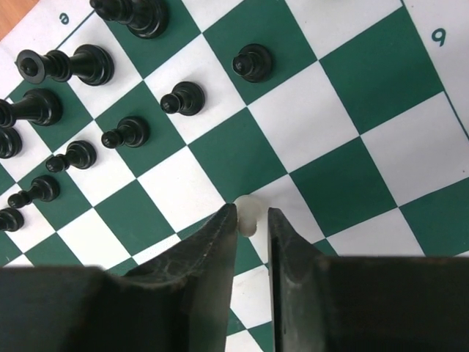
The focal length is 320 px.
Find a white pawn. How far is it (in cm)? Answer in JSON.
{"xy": [250, 207], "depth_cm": 15.5}
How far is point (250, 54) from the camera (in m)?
0.127
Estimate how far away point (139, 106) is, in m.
0.155
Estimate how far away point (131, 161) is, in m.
0.167
